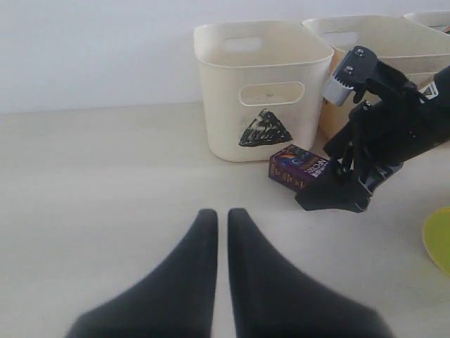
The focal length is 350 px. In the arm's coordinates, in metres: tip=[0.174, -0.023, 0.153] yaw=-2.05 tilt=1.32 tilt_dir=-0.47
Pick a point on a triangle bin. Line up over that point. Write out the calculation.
Triangle bin: at (225, 105)
Going straight down, the gripper lands: below the image
Offset right in the image ≈ -0.001 m
Offset up in the image ≈ 0.308 m
Image right, in the arm's axes = (cos(yaw), sin(yaw)) = (cos(-2.05), sin(-2.05)) = (-0.461, -0.887)
Image up, in the arm's axes = (-sin(yaw), cos(yaw)) = (0.887, -0.461)
Move = offset right × image right + offset up × image up = -0.001 × (-0.461, -0.887) + 0.308 × (0.887, -0.461) = (0.274, -0.141) m
New position = tip + move = (0.174, -0.023) + (0.274, -0.141) = (0.448, -0.164) m
Length of the move = √(0.274² + (-0.141)²) = 0.308 m
Lined up before moving (within 0.02 m)? 0.308 ≥ 0.02, so no
